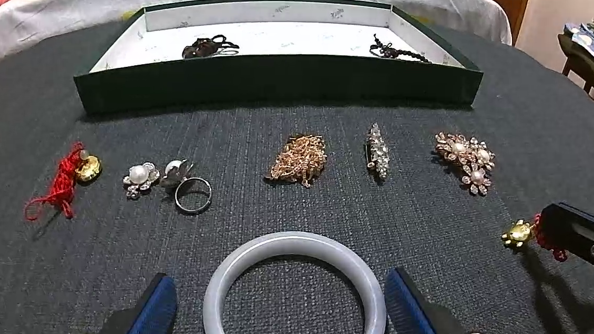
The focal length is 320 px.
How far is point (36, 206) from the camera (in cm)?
15.3
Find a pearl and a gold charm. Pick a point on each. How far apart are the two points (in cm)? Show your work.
Pearl: pixel (137, 174), depth ~ 16.3 cm
Gold charm: pixel (301, 160), depth ~ 17.4 cm
Gap in the image plane ~ 8.9 cm
Depth gap = 17.4 - 16.3 = 1.1 cm
Straight-line distance = sqrt(gap in the image plane**2 + depth gap**2) = sqrt(8.9**2 + 1.1**2) = 9.0 cm
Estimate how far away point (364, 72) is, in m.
0.219
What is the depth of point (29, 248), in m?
0.133
